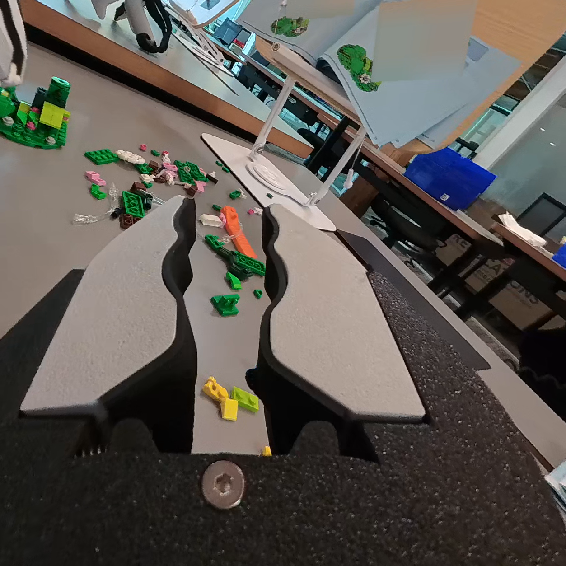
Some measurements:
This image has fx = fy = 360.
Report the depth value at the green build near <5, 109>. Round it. 24 cm
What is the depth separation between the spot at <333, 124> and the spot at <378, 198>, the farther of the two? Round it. 88 cm
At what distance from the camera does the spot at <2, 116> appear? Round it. 24 cm
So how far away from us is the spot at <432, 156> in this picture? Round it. 183 cm
